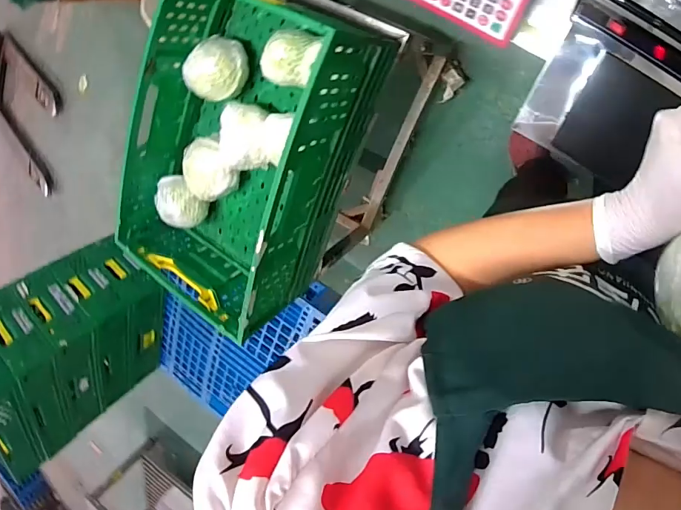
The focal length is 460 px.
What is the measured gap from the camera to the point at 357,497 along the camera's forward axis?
0.182m

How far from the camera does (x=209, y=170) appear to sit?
2.887ft

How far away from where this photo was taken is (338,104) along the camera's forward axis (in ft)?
2.336

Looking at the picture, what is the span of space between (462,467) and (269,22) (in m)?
0.879

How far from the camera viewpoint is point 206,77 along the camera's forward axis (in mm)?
806

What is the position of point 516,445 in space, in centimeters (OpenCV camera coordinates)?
(7.3, 8.8, 18.3)

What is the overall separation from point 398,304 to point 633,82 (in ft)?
1.167

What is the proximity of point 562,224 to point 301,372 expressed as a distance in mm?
216

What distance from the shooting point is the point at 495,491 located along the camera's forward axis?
0.173 meters

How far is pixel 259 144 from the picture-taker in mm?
839

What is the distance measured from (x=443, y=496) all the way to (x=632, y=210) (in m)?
0.217

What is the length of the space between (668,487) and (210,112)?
40.17 inches

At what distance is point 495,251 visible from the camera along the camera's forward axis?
32.6cm

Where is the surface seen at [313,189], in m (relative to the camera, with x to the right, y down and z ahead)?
(-0.051, -0.115, 0.820)

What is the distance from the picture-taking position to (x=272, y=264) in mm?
840

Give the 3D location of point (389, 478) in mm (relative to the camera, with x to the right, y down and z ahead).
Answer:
(16, 101, 188)

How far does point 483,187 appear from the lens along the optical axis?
1.279 metres
